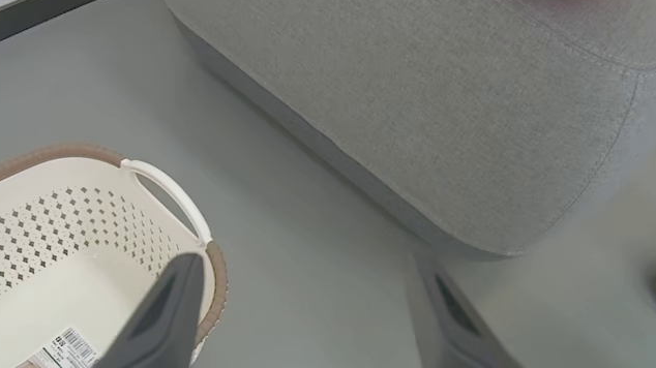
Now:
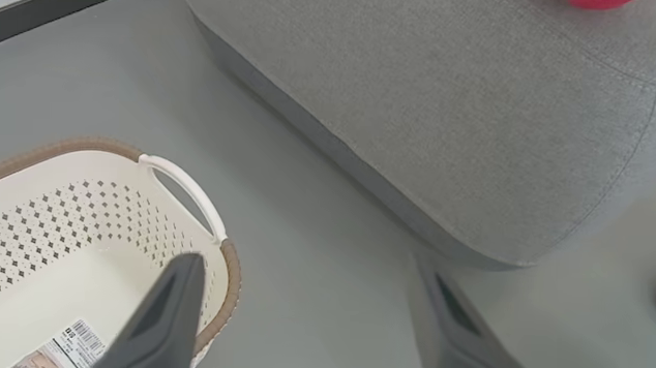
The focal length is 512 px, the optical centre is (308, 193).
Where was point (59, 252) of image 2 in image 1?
[46, 261]
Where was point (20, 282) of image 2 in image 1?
[7, 293]
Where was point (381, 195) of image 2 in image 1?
[369, 190]
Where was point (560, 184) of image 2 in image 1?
[544, 173]
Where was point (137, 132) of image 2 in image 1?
[120, 137]
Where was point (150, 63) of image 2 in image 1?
[133, 66]
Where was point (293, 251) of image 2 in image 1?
[283, 250]
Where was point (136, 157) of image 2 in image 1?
[118, 162]
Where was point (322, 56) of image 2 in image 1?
[302, 52]
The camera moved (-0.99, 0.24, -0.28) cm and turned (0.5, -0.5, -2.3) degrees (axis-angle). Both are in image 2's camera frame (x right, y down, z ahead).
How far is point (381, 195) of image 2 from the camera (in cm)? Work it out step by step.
Match in image 1: (369, 190)
Lens distortion: small
Without the rotation = (369, 190) rotated by (-0.5, 0.5, 2.3) degrees = (374, 197)
Disparity in x = 374 - 381 = -7 px, too small to triangulate
Depth by eye ≈ 62.4 cm
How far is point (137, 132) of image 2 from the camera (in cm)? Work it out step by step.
Match in image 1: (120, 137)
Lens distortion: small
Without the rotation = (120, 137) rotated by (-0.5, 0.5, 2.3) degrees = (128, 134)
Disparity in x = 128 - 137 = -9 px, too small to triangulate
Depth by eye ≈ 67.1 cm
